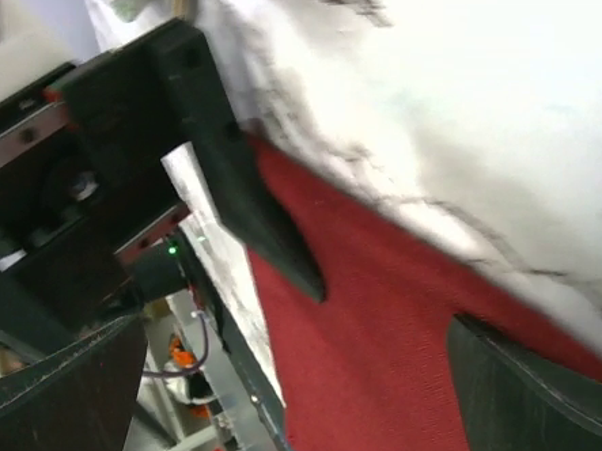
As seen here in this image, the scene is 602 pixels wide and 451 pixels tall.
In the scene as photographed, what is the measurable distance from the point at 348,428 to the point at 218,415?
0.78 m

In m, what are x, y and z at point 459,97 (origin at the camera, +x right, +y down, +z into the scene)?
(0.035, -0.028, 0.119)

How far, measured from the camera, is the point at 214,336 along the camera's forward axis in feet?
2.31

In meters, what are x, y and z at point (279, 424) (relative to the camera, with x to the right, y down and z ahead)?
(-0.021, 0.191, 0.501)

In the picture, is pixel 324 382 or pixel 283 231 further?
pixel 324 382

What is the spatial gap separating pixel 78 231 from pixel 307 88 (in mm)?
115

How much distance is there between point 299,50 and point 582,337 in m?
0.12

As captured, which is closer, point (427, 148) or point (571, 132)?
point (571, 132)

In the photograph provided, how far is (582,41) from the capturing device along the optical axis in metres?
0.09

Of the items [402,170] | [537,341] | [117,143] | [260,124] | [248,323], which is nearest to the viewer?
[537,341]

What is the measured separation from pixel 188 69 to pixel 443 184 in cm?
11.9

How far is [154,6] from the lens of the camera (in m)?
0.34

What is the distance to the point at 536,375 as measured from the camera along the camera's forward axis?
9.4 cm

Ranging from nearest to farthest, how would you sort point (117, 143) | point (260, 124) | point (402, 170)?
1. point (402, 170)
2. point (117, 143)
3. point (260, 124)

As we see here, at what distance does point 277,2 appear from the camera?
0.604 ft

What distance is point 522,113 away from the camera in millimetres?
105

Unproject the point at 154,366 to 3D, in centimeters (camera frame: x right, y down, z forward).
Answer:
(-66.5, 63.8, 240.0)

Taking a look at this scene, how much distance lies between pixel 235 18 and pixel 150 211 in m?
0.10

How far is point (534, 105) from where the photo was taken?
0.332 feet

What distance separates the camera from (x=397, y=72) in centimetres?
13.7

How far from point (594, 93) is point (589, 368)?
0.06m

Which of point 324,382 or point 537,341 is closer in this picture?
point 537,341

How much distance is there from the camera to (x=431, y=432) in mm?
187
